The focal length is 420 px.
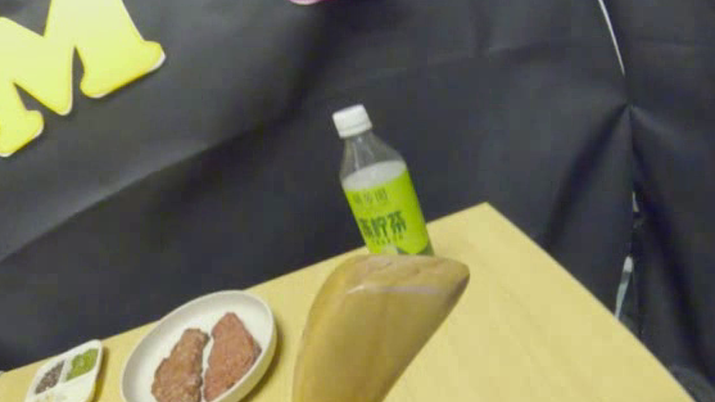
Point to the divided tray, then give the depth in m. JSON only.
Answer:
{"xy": [63, 387], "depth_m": 0.388}

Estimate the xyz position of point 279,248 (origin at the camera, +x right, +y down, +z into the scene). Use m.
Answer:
(-0.124, 0.084, 0.640)

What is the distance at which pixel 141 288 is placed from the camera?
0.607 metres

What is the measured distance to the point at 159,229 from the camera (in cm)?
59.1

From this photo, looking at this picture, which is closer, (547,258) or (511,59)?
(547,258)

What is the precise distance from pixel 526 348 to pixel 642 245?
67.4cm

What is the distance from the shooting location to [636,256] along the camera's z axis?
30.48 inches

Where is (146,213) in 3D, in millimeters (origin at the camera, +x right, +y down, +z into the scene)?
(-325, 12, 581)

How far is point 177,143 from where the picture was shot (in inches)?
22.31

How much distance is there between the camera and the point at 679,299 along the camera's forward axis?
0.666 meters

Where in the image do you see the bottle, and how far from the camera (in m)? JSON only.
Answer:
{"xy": [381, 186], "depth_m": 0.338}

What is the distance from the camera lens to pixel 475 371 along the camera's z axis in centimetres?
28.7

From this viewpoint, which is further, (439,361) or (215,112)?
(215,112)

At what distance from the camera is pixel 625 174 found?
0.699 m

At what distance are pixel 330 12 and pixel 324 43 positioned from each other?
58 millimetres

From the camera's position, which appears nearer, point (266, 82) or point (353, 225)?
point (266, 82)

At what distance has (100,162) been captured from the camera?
1.795 feet

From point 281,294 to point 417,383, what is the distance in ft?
0.753

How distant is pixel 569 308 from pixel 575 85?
509 millimetres
